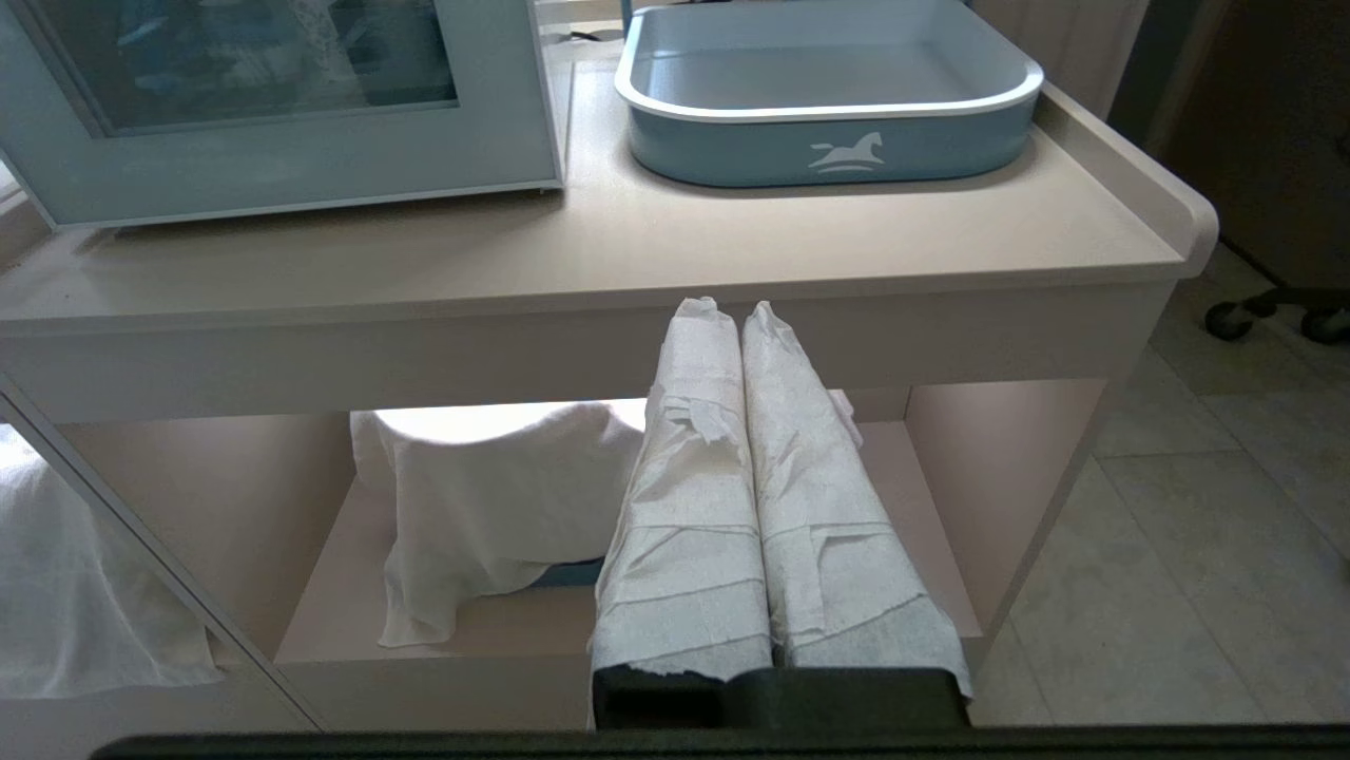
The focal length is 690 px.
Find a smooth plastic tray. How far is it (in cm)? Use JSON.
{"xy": [808, 91], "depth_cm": 68.1}
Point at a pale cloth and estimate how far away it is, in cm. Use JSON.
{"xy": [100, 634], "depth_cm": 77.0}
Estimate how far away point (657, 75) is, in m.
0.71
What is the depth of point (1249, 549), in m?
1.32
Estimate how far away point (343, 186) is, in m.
0.50
